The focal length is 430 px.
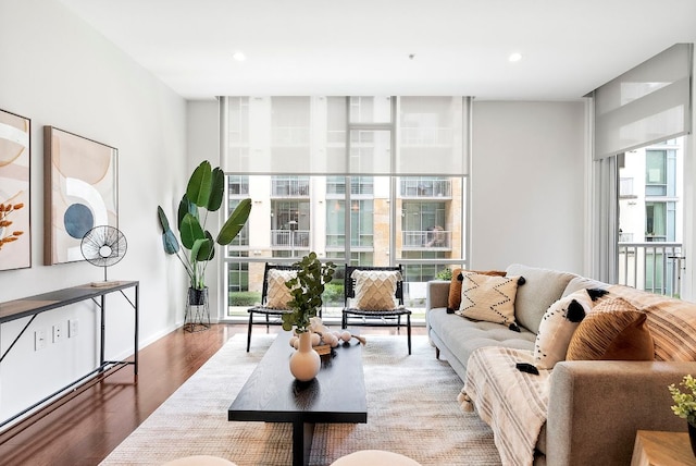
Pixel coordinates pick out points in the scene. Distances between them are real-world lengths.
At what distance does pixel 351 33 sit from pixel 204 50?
1.31 meters

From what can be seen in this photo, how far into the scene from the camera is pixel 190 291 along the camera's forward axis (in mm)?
4754

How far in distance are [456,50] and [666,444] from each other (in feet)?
10.5

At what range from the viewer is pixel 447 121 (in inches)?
198

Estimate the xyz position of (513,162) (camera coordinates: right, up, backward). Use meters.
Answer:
(1.99, 0.84, -5.09)

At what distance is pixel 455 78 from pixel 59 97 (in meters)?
3.44

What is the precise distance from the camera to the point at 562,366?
5.06 feet

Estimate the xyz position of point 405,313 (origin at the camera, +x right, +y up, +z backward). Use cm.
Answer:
(53, -74, -394)

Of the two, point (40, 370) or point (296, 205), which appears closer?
point (40, 370)

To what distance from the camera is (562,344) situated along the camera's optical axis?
2047 millimetres

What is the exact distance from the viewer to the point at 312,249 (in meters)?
5.20

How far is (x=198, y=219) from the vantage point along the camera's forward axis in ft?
16.3

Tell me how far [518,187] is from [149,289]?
4241 mm

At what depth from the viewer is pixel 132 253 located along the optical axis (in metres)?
3.88

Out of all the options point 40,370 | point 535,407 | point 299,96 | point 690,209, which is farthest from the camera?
point 299,96

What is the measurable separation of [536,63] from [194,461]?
4107 mm

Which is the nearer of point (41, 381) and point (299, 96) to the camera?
point (41, 381)

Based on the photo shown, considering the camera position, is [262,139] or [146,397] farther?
[262,139]

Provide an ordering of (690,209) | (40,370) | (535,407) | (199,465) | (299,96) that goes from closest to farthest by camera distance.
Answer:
(199,465), (535,407), (40,370), (690,209), (299,96)

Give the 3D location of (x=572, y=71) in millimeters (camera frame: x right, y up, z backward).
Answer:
(2169, 1560, -4105)

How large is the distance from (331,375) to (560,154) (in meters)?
4.21

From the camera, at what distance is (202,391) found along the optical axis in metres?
2.97

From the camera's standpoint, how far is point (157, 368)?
137 inches
